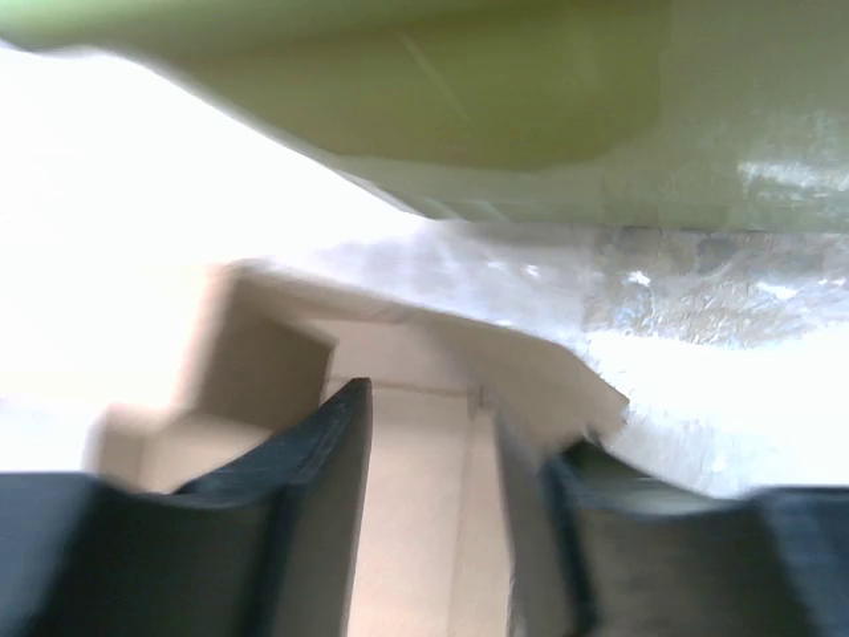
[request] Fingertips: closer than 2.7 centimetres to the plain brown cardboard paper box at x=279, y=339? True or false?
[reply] False
